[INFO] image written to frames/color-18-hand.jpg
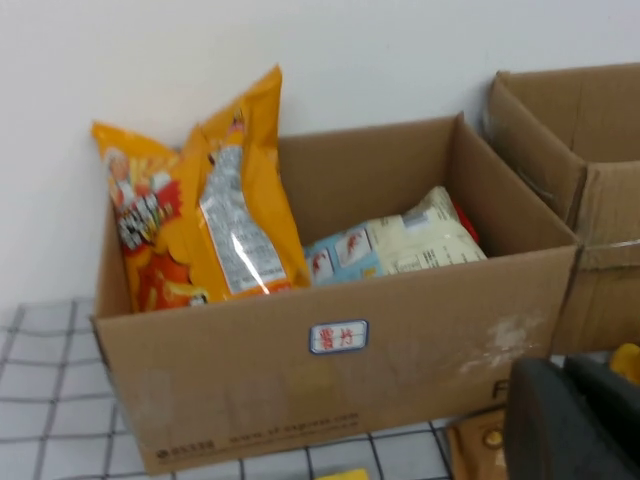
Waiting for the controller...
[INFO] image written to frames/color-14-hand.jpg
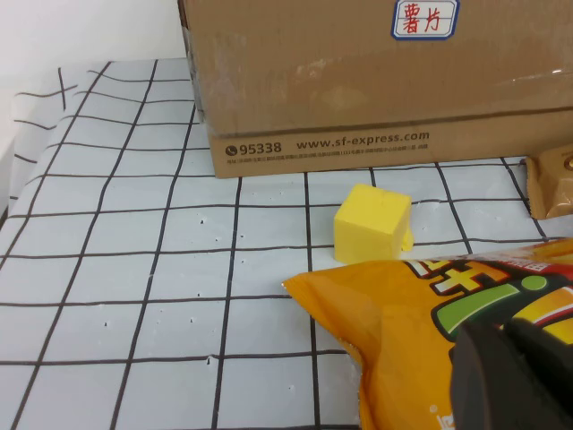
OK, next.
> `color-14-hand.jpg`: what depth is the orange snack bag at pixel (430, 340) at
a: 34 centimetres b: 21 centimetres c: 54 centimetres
b
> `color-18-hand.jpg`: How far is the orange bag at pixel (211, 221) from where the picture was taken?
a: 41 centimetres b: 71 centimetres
a
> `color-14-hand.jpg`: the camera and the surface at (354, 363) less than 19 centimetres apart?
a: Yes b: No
b
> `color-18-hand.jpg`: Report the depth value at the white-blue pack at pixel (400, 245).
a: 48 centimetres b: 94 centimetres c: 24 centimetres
a
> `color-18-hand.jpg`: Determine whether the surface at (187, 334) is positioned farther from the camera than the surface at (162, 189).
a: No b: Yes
a
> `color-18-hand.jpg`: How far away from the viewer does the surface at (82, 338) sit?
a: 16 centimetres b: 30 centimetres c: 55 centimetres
c
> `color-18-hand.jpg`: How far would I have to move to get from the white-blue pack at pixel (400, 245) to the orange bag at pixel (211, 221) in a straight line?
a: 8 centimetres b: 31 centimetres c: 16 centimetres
c
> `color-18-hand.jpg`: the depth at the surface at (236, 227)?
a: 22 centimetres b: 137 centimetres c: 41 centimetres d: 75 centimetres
c
